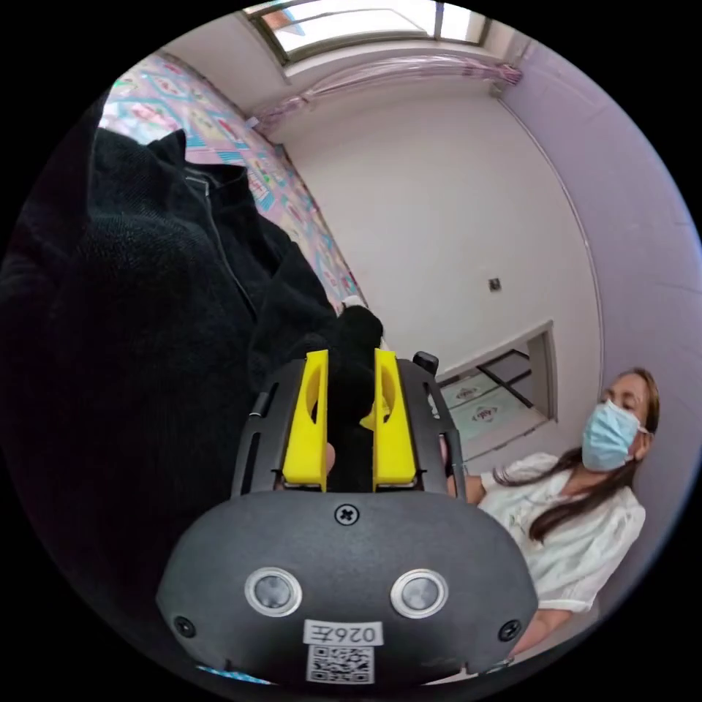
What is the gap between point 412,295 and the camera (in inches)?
50.65

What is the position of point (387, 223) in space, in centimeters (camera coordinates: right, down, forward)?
(21.7, -86.7, 116.7)

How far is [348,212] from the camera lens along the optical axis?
1179mm

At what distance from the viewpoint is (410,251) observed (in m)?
1.202

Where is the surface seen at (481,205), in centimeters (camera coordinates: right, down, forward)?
(88.6, -105.1, 102.6)

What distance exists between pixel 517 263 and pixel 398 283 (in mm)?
926

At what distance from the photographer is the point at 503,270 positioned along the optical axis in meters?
1.143

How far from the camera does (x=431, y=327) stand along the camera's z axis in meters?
1.329

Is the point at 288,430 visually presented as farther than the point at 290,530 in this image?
Yes

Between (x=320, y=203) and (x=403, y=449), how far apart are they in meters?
1.583

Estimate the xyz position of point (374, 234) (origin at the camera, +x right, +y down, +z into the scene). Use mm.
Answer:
(131, -798, 1203)

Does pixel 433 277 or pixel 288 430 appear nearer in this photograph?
pixel 288 430

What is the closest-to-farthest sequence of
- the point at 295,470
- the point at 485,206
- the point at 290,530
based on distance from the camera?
the point at 290,530 < the point at 295,470 < the point at 485,206

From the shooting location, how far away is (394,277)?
4.163 ft

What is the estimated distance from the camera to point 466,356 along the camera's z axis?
135.5 centimetres

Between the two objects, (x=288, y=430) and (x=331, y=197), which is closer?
(x=288, y=430)

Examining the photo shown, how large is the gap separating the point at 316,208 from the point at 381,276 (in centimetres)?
67.7

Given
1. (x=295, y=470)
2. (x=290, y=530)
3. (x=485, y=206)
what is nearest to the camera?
(x=290, y=530)

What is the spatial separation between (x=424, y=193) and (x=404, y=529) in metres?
1.590

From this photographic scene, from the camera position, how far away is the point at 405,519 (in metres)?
0.044

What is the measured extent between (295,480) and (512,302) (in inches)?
66.33

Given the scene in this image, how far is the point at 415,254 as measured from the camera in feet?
3.948

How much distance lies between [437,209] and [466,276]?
493 mm
